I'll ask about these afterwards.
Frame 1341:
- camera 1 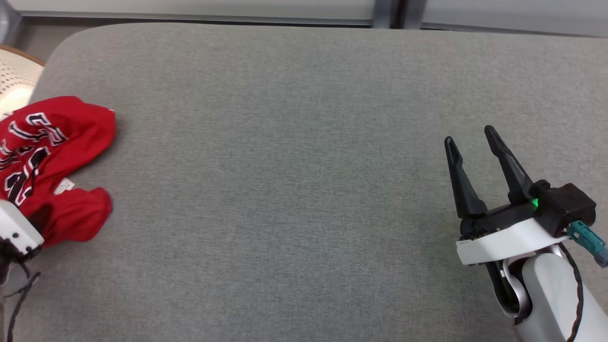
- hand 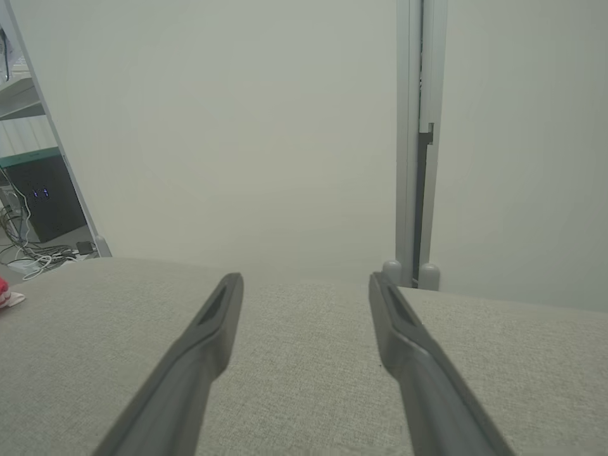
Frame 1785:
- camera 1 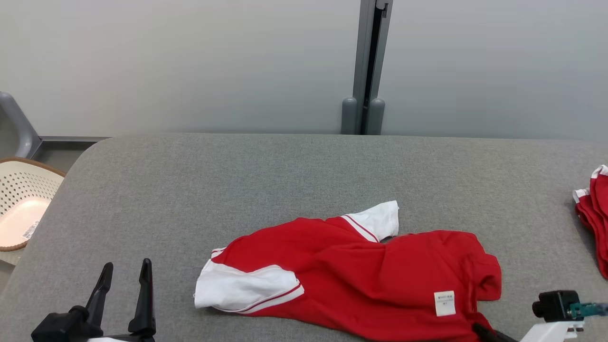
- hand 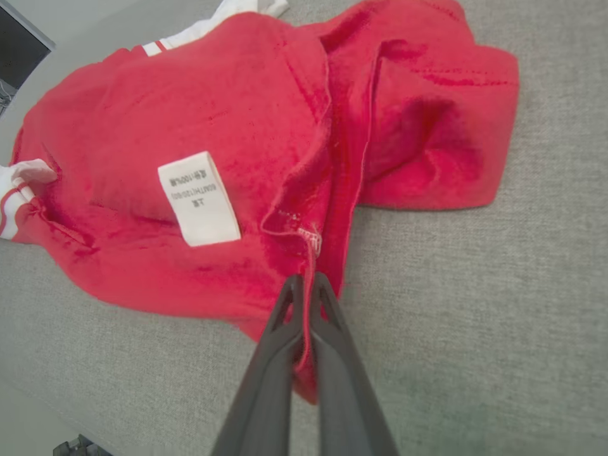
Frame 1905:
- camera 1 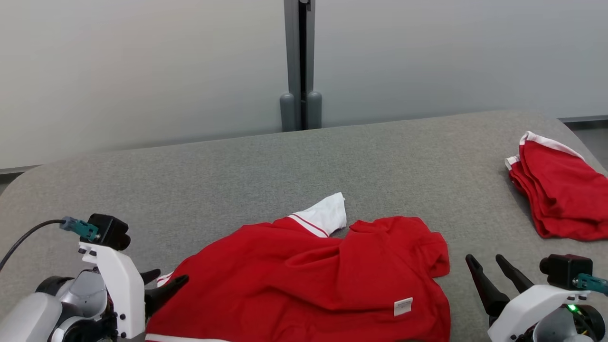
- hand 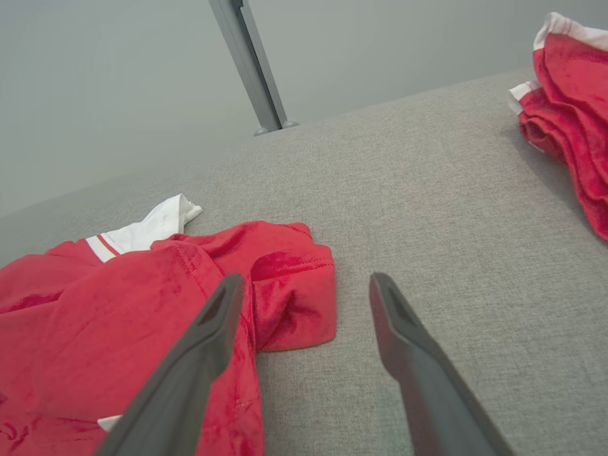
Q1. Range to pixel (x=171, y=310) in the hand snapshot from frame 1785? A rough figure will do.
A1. About 15 centimetres.

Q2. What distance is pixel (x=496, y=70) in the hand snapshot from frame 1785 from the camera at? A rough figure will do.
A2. Maybe 12 centimetres.

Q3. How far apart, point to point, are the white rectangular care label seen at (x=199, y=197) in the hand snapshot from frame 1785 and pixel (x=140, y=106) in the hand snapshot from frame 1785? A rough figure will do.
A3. Roughly 7 centimetres in a straight line.

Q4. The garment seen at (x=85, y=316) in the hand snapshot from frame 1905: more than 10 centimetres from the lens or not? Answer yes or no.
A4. Yes

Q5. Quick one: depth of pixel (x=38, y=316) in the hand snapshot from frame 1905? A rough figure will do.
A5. Roughly 18 centimetres.

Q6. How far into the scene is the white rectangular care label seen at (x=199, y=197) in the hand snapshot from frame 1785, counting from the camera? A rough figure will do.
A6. Its depth is about 13 centimetres.

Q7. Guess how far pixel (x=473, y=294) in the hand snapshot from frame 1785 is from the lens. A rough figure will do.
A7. Roughly 11 centimetres from the viewpoint.

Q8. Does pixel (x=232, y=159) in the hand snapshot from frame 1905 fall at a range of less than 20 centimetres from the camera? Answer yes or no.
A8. No

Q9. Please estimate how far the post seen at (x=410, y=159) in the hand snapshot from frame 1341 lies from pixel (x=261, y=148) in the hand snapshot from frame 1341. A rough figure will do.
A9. I'd say 30 centimetres.

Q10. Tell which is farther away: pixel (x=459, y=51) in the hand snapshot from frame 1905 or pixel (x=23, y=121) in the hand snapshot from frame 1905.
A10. I think pixel (x=23, y=121) in the hand snapshot from frame 1905.

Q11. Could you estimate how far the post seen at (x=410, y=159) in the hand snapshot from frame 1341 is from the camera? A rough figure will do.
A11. Estimated at 56 centimetres.

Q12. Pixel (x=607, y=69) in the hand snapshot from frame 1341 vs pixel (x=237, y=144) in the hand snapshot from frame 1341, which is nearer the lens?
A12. Pixel (x=607, y=69) in the hand snapshot from frame 1341 is closer to the camera.

